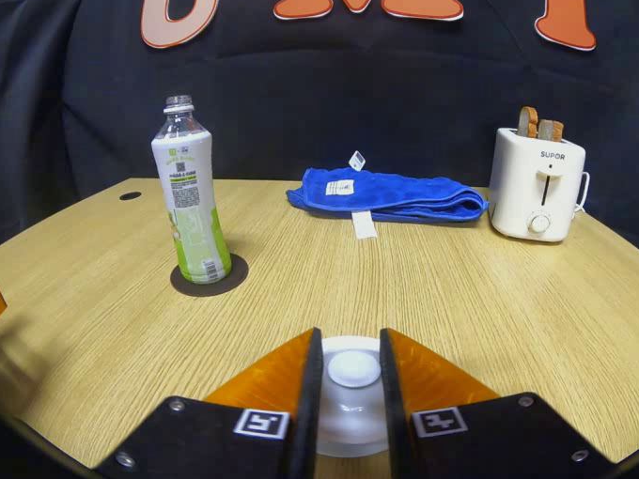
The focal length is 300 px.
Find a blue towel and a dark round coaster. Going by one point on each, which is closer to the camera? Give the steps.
Blue towel: pixel (403, 198), depth ≈ 49.7 cm
Dark round coaster: pixel (194, 290), depth ≈ 29.1 cm
Depths: 29.1 < 49.7
Answer: dark round coaster
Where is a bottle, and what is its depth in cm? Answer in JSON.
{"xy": [181, 145], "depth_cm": 23.7}
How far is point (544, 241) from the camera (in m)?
0.400
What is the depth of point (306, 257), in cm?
37.3
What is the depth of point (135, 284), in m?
0.290
